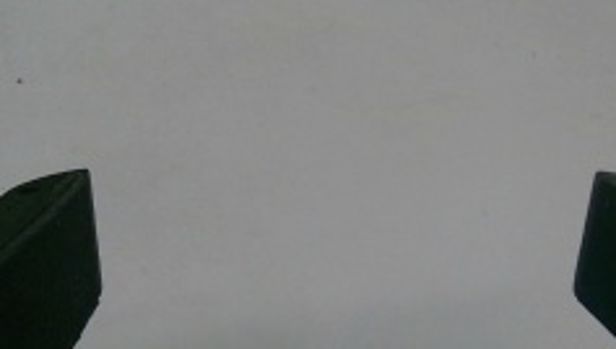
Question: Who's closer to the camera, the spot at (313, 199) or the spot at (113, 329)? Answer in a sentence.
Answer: Pretty sure it's the spot at (113, 329).

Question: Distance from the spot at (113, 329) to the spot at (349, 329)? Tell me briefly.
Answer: Estimated: 8.2cm.

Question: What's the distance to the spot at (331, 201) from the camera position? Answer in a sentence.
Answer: I'd estimate 24.0cm.

